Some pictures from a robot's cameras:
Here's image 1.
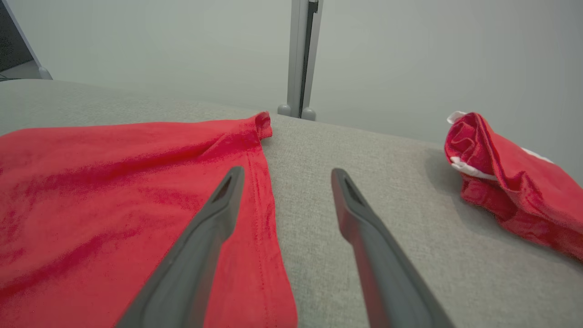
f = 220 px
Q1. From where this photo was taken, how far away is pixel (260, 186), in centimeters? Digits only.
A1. 19.2

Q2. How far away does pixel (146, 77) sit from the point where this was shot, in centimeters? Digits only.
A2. 68.0

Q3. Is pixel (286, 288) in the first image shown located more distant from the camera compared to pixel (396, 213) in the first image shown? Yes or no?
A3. No.

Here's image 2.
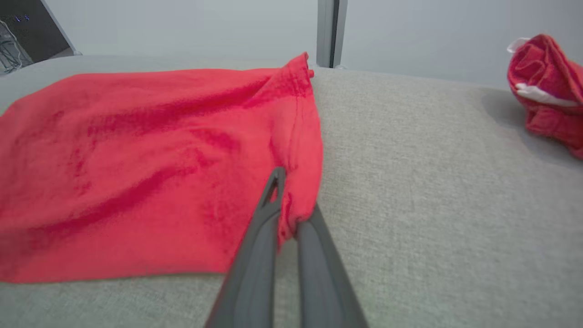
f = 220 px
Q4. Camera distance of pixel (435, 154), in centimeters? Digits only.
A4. 16.9

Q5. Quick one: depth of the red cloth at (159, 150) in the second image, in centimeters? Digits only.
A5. 16.1

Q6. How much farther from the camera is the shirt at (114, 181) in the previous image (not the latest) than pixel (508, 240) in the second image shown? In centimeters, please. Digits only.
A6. 5.3

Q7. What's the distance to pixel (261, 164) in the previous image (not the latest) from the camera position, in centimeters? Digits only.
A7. 21.3

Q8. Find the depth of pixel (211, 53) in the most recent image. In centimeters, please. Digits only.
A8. 65.2

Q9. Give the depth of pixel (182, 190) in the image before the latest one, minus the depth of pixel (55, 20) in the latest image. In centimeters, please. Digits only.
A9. -56.9

